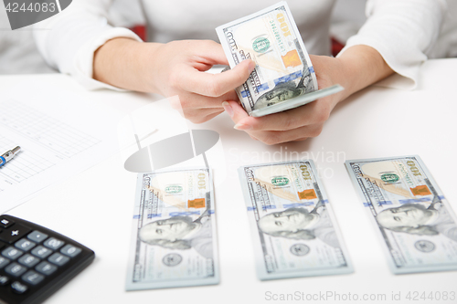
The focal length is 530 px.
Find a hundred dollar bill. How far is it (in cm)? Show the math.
Pixel: (173, 231)
Opposite edges: (166, 287), (180, 170)
Size in pixels = √((180 - 166)² + (287 - 170)²) = 118 px
Actual size ≈ 9.3 cm
Depth = focal length · actual size / size in pixels = 530 · 9.3 / 118 = 41.8 cm
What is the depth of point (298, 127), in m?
0.480
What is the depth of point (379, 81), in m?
0.585
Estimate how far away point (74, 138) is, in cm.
52.1
